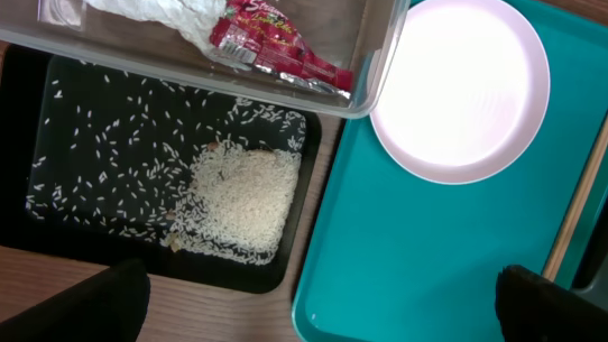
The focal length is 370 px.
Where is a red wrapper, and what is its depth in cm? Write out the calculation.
Pixel: (257, 37)
Endpoints: (224, 16), (351, 80)
Size in pixels = √((351 − 224)² + (80 − 16)²) = 142 px
Physical size ≈ 12.4 cm
Depth = focal length × physical size / size in pixels = 370 × 12.4 / 142 = 32.3 cm
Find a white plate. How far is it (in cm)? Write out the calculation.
Pixel: (459, 113)
Endpoints: (434, 181), (499, 0)
Size in pixels = √((499 − 434)² + (181 − 0)²) = 192 px
Physical size ≈ 18.5 cm
Depth = focal length × physical size / size in pixels = 370 × 18.5 / 192 = 35.7 cm
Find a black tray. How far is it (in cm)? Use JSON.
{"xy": [80, 242], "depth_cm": 35.5}
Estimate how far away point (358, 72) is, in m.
0.330
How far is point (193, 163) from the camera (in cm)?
35.7
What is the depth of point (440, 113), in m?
0.374
